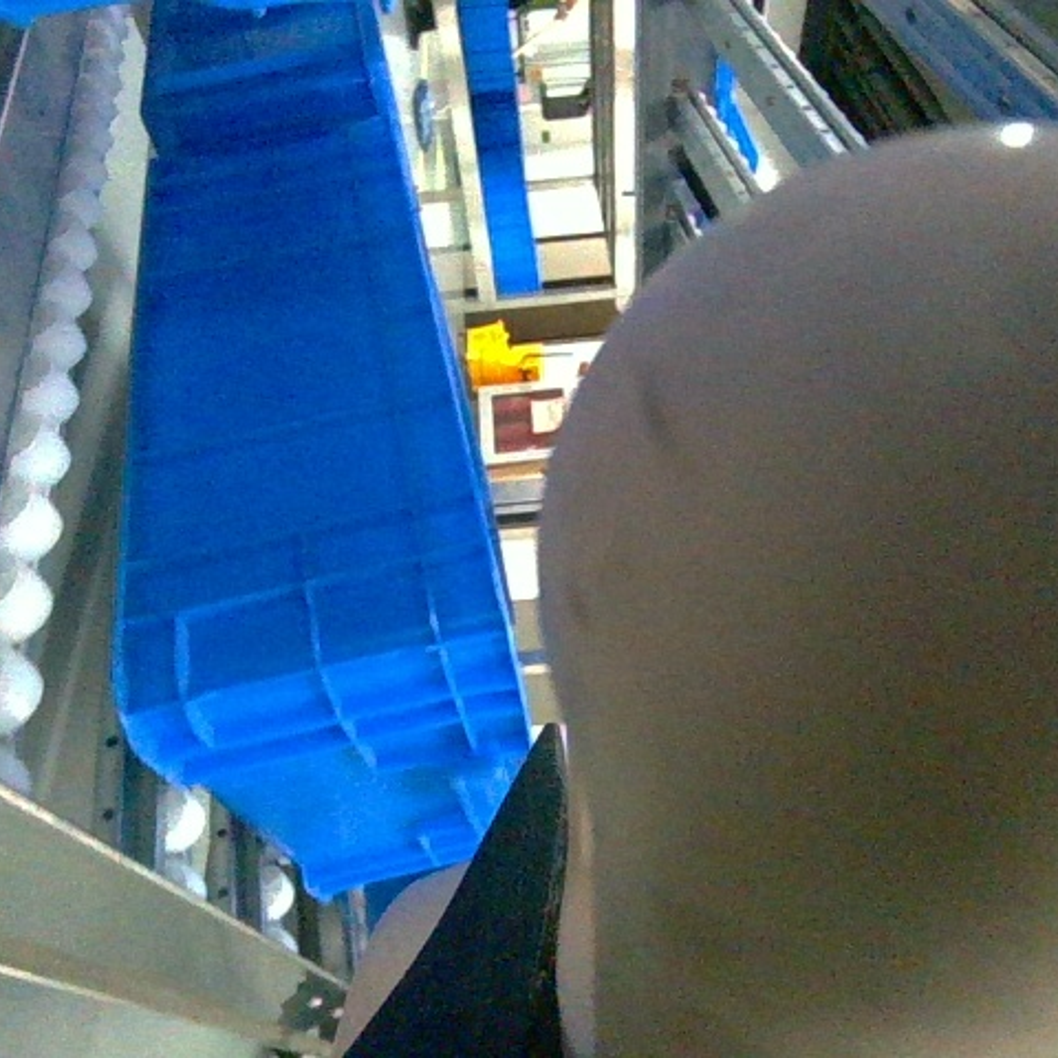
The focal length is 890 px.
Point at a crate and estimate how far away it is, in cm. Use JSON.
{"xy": [305, 488], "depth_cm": 39.1}
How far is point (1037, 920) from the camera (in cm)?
5.2
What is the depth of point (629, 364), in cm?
6.2
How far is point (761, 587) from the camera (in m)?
0.054
